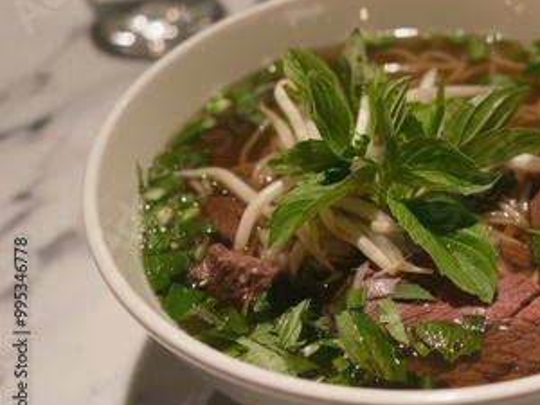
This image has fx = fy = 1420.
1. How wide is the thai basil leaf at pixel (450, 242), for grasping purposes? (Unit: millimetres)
17 millimetres
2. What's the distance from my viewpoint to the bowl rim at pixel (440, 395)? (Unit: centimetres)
37 centimetres
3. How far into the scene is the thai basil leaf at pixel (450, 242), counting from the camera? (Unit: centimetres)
42 centimetres
